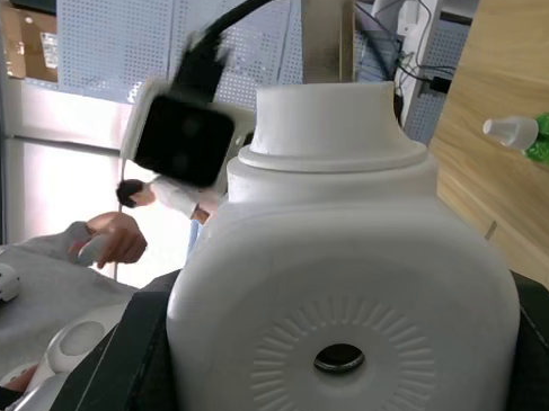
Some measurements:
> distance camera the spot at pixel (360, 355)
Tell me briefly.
75 mm from the camera.
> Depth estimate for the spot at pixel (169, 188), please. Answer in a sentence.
The depth is 228 mm.
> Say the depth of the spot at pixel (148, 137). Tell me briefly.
Roughly 213 mm.
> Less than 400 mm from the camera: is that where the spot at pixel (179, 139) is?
yes
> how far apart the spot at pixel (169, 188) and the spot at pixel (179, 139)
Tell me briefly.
Just about 28 mm.
